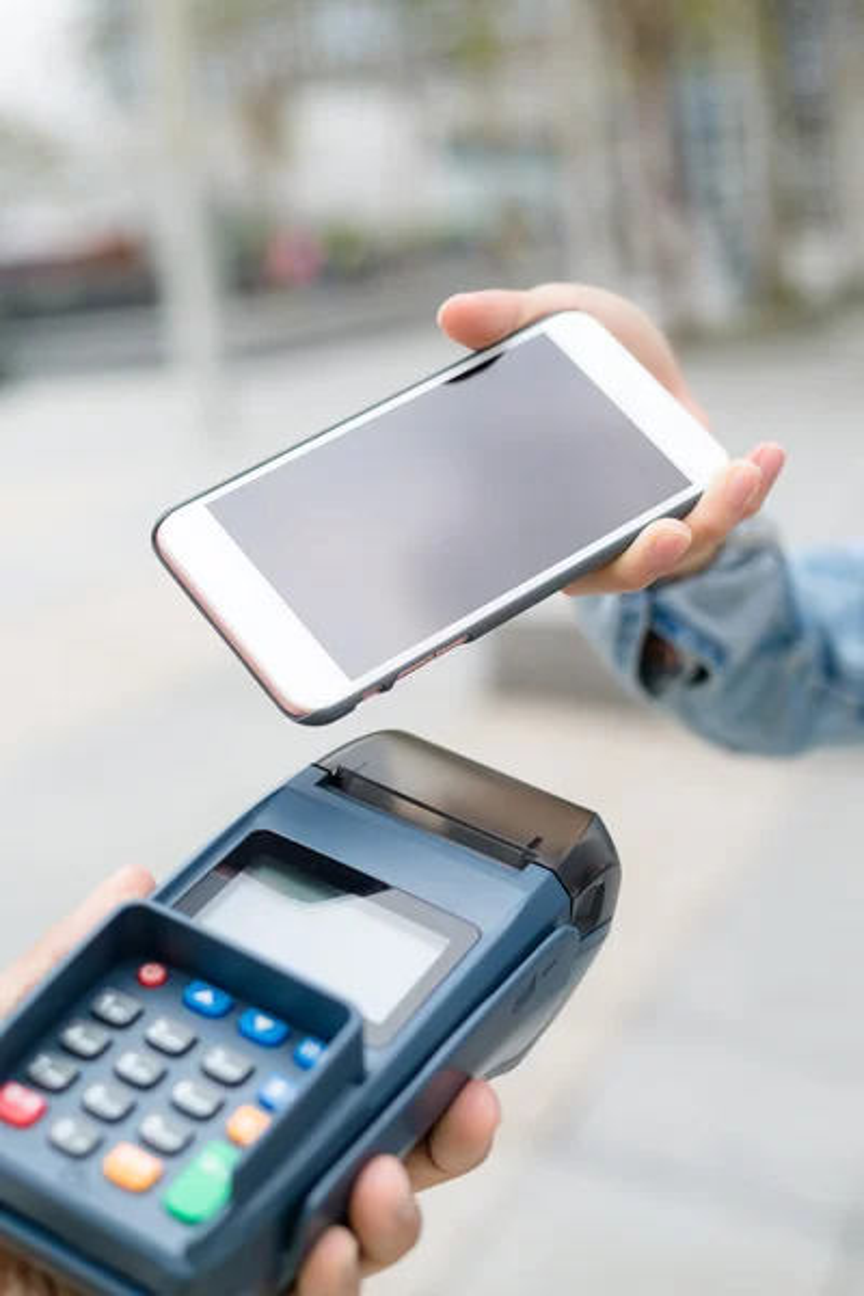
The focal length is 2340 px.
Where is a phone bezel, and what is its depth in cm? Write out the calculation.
Position in the image: (288, 631)
Edge pixels: (219, 631), (677, 402)
Span in pixels = sqrt((677 - 219)**2 + (631 - 402)**2) = 512 px
Physical span ~ 14.4 cm
Depth = focal length * physical span / span in pixels = 2340 * 14.4 / 512 = 65.8 cm
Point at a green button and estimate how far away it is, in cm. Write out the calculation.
Position in the image: (204, 1186)
Edge pixels: (178, 1219), (230, 1148)
Span in pixels = sqrt((230 - 178)**2 + (1219 - 1148)**2) = 88 px
Physical span ~ 2.1 cm
Depth = focal length * physical span / span in pixels = 2340 * 2.1 / 88 = 55.8 cm
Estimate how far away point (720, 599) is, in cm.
82.2
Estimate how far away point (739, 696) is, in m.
0.843
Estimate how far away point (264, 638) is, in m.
0.644
